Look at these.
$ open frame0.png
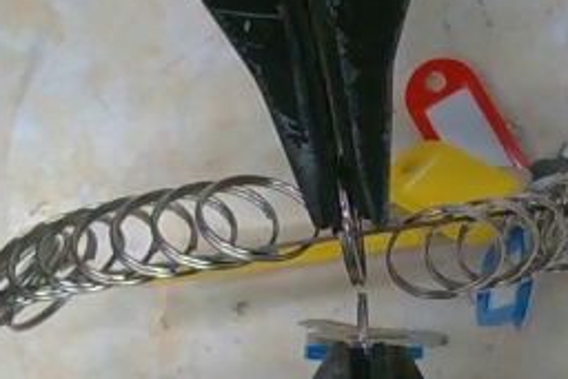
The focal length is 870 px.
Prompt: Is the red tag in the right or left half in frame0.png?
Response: right

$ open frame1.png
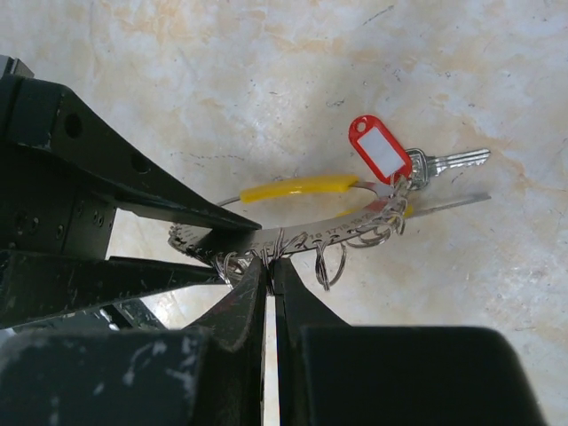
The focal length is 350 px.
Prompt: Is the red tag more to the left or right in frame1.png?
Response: right

